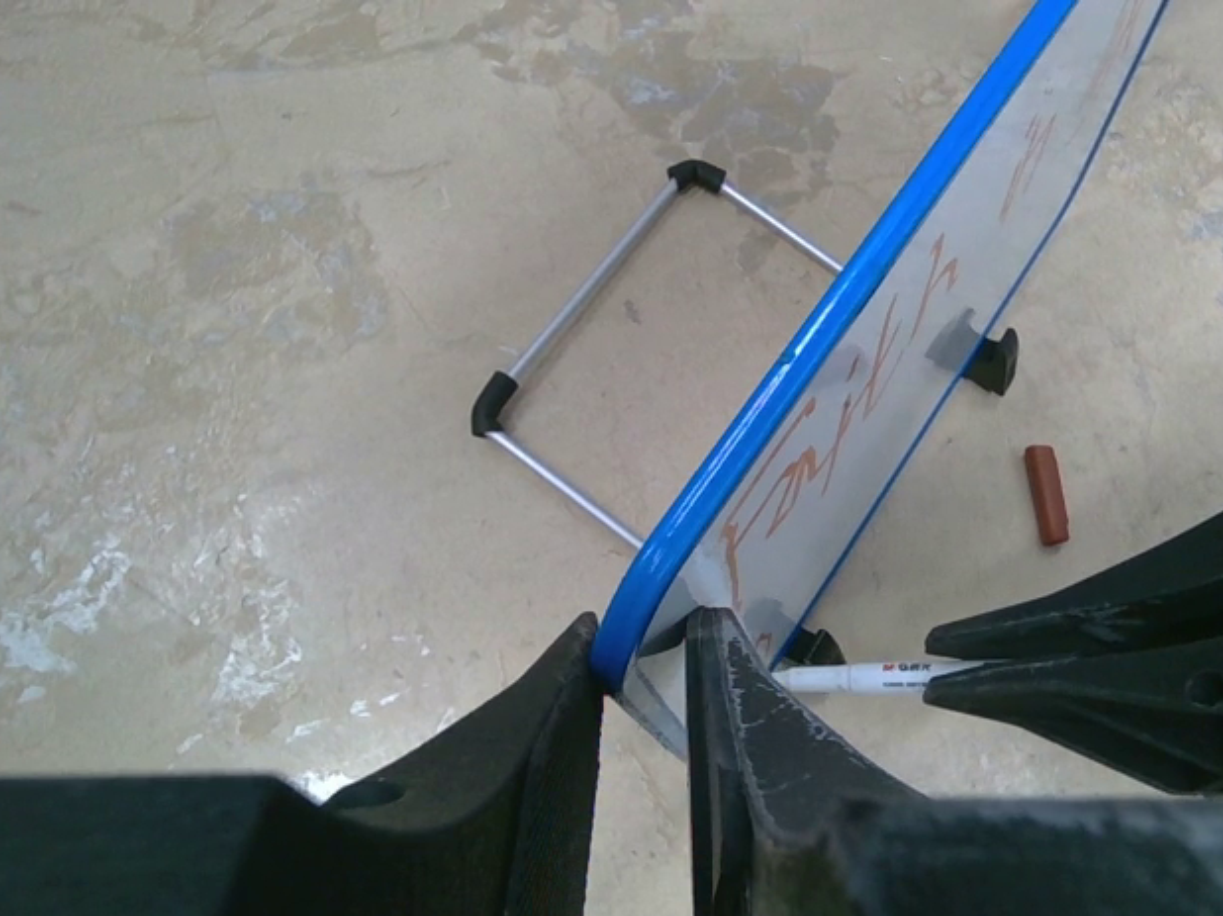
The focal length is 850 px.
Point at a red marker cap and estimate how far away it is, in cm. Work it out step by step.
Position in the image: (1045, 493)
Edge pixels: (1037, 446), (1057, 545)
Size in the image = √((1057 - 1037)² + (545 - 446)²) = 101 px
Physical size ≈ 4.3 cm
Depth = focal length × physical size / size in the image = 850 × 4.3 / 101 = 36.2 cm
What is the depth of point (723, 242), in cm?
37.2
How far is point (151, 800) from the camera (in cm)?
3.3
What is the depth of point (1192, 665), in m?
0.200
